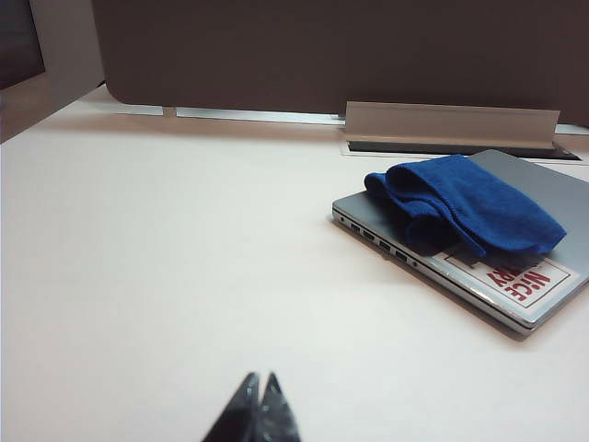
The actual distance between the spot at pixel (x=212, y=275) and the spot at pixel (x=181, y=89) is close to 19 inches.
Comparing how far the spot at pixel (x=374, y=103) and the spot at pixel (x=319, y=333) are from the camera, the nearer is the spot at pixel (x=319, y=333).
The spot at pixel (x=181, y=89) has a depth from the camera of 29 inches.
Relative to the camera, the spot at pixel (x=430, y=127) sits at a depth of 29 inches.
